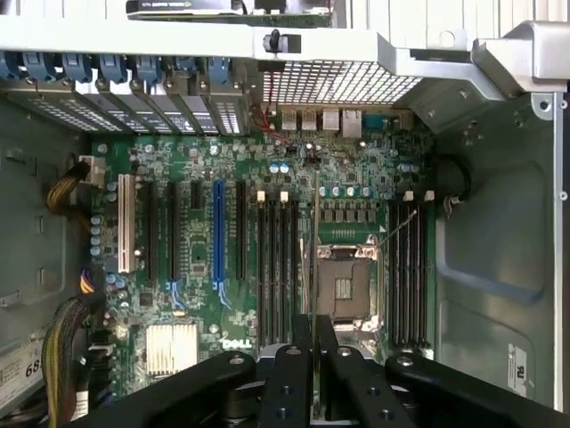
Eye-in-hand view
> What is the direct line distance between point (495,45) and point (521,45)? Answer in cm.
Best guess: 1.5cm.
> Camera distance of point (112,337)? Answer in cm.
Its depth is about 31.7cm.
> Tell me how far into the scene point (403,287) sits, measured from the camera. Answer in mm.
Looks like 334mm.
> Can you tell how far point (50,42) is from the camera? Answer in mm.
The depth is 168mm.
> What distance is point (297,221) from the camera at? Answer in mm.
330mm.
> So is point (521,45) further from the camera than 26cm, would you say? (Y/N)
N.
